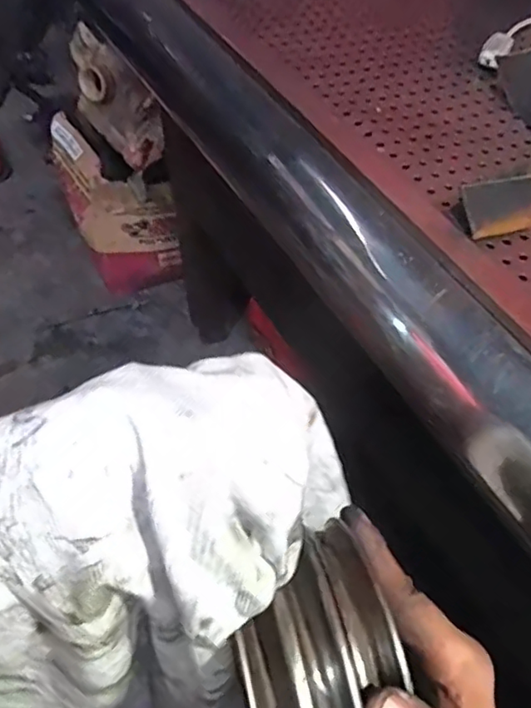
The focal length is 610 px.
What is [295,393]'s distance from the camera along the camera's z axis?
0.246 m

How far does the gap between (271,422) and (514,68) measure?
496mm

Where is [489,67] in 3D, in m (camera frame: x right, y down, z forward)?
(0.207, -0.259, 0.562)

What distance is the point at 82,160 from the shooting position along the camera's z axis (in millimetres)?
1291

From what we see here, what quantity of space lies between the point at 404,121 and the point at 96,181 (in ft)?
2.471

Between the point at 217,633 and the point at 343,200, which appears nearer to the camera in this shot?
the point at 217,633

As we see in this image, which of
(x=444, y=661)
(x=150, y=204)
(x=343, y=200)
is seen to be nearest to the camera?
(x=444, y=661)

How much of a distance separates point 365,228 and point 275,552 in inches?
11.17

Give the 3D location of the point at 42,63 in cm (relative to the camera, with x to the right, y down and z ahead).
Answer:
(-62.7, -82.0, 186.8)

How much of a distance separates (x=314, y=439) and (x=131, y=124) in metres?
0.863

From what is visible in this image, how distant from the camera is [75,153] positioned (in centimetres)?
129.8

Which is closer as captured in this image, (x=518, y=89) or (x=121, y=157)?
(x=518, y=89)

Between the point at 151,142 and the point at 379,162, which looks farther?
the point at 151,142

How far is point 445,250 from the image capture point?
1.249 ft

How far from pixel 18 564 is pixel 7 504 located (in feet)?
0.073

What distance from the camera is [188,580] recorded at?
189 millimetres

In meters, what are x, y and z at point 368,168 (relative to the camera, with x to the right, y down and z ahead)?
(0.074, -0.129, 0.434)

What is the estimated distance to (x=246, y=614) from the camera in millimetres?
197

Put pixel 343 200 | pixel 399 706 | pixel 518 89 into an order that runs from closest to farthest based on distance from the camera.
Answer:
pixel 399 706, pixel 343 200, pixel 518 89

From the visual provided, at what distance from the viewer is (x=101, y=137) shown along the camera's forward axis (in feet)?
3.534

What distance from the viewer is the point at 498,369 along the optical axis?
338 millimetres

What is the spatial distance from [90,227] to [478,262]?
0.983 metres

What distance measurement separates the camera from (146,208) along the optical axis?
1.156 meters
